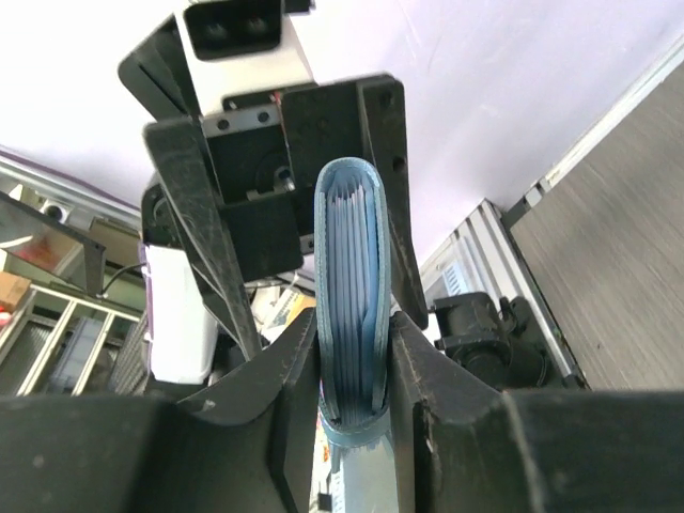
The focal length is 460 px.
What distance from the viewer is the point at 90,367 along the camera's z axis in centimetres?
366.8

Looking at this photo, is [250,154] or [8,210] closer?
[250,154]

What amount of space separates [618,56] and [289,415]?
71.7 cm

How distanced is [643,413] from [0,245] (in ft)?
3.061

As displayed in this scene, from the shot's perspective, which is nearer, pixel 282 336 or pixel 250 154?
pixel 282 336

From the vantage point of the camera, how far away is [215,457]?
4.9 centimetres

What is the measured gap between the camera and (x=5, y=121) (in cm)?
63.6

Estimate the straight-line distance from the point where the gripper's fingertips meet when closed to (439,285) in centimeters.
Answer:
64.5

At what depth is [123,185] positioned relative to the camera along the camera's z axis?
0.706 metres

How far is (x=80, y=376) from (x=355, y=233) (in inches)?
162.44

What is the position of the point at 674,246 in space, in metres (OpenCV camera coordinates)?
(0.332, -0.010, 0.442)

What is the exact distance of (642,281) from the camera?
459mm

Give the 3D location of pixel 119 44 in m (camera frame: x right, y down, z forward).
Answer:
(-0.271, -0.258, 0.574)

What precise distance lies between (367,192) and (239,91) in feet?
0.386

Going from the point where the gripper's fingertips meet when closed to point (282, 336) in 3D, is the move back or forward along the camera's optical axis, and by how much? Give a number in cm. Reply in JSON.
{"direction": "back", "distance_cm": 3.3}

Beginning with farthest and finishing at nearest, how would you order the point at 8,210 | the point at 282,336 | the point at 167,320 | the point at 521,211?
the point at 521,211 → the point at 8,210 → the point at 167,320 → the point at 282,336

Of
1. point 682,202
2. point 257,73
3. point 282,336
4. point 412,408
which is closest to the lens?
point 412,408

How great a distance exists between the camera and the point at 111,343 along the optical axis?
398.8cm

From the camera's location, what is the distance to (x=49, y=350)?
11.982 feet

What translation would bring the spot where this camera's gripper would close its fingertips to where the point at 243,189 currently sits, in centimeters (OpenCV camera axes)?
(-5.3, -5.3, 8.5)

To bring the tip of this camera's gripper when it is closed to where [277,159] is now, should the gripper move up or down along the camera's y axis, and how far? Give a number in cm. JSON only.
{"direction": "up", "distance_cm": 6.8}

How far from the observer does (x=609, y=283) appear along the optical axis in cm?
49.2

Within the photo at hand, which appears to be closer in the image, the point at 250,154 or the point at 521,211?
the point at 250,154

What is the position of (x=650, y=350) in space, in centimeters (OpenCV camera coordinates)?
(29.6, 9.0, 42.6)

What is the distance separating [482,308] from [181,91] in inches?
13.83

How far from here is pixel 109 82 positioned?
1.985 feet

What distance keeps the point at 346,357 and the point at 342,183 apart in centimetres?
5.3
